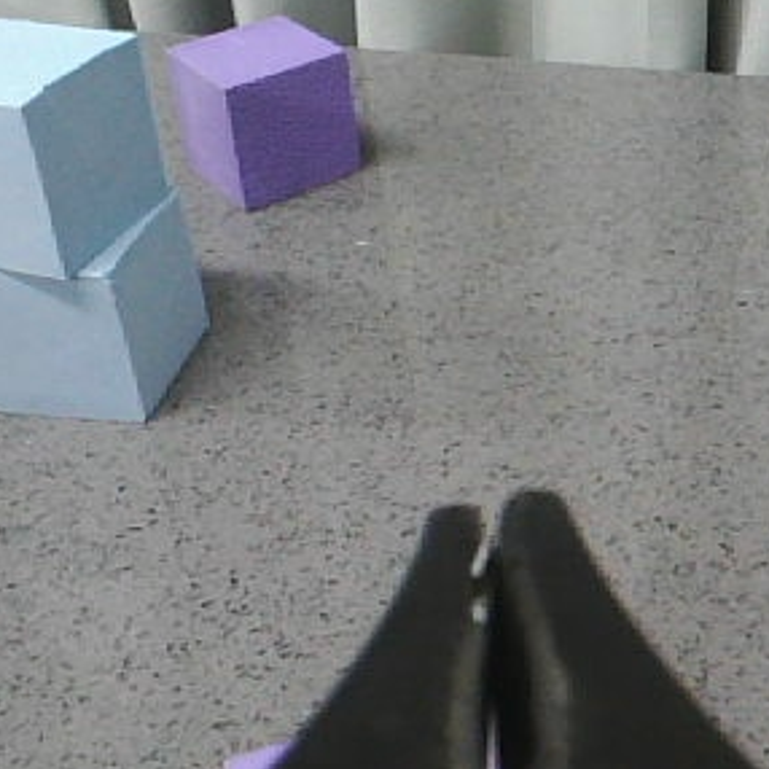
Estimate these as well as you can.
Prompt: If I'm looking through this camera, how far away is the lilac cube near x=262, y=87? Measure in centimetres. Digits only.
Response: 56.0

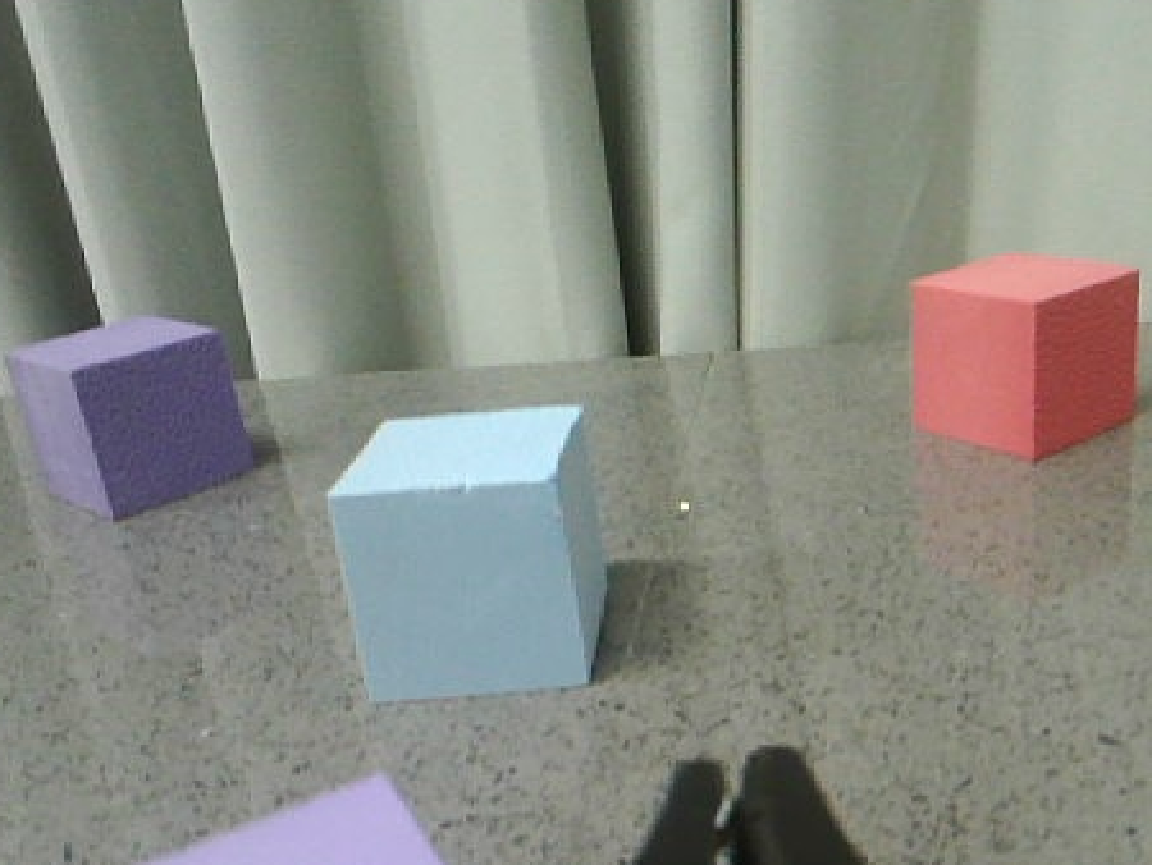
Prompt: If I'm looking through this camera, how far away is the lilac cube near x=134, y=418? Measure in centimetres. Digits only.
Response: 48.2

